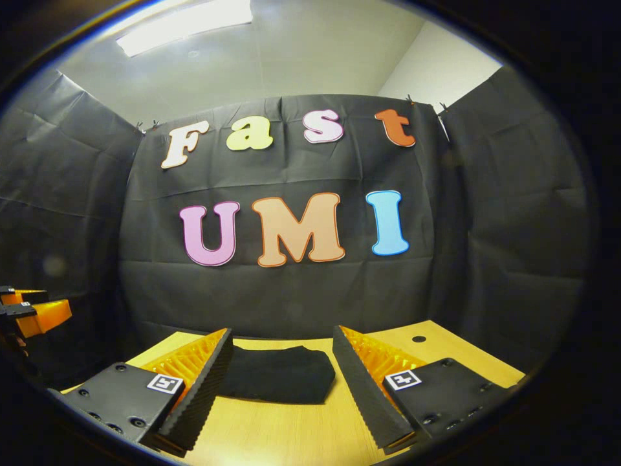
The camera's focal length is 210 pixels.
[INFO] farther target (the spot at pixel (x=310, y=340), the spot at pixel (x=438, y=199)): the spot at pixel (x=438, y=199)
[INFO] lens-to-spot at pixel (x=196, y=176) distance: 0.863 metres
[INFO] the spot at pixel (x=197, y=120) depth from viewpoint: 0.912 metres
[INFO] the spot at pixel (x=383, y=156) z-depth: 0.885 metres
